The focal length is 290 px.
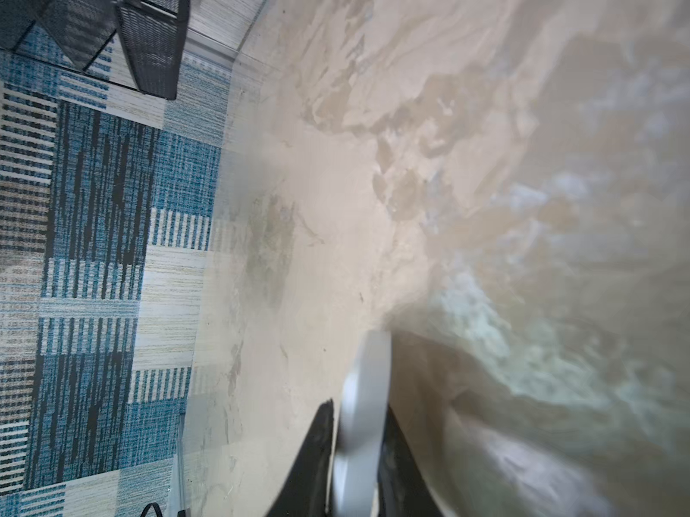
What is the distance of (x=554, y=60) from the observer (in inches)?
2.79

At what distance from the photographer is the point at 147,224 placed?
1.923 ft

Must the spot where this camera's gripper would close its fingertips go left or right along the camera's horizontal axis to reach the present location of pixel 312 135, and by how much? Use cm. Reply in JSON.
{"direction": "left", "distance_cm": 2.3}

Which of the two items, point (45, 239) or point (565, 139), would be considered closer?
point (565, 139)

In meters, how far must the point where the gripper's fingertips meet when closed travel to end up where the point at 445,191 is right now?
0.077

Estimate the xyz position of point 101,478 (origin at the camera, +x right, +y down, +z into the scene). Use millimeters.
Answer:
(-510, 432, 631)

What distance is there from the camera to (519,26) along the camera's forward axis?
0.260ft

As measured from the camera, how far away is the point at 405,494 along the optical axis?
0.197ft

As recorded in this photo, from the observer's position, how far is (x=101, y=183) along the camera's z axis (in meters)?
0.541

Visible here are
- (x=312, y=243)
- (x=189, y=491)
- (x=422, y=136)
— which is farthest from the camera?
(x=189, y=491)

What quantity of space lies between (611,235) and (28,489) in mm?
930

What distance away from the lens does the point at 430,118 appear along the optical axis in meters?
0.105

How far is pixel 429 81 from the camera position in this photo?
0.107 m

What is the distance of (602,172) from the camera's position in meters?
0.061

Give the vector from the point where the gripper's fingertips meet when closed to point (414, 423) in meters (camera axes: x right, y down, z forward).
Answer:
(0.021, 0.002, 0.001)

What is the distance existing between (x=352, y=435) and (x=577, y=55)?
104 millimetres

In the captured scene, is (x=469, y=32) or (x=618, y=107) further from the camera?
(x=469, y=32)

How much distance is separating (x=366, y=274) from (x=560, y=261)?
0.246ft

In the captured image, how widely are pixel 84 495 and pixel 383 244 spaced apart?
2.879 ft

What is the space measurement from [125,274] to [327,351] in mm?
603

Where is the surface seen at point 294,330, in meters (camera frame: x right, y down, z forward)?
(-0.032, 0.043, 0.188)

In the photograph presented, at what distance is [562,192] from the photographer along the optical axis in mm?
67

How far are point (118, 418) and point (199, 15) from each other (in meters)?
0.733

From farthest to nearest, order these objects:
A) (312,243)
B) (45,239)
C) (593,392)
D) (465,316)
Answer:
(45,239) > (312,243) > (465,316) > (593,392)

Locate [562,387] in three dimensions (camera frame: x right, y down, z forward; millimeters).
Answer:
(48, 27, 64)

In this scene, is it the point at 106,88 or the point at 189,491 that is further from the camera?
the point at 106,88

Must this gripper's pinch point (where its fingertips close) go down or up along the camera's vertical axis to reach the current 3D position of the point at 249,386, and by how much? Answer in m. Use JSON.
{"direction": "down", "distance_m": 0.055}
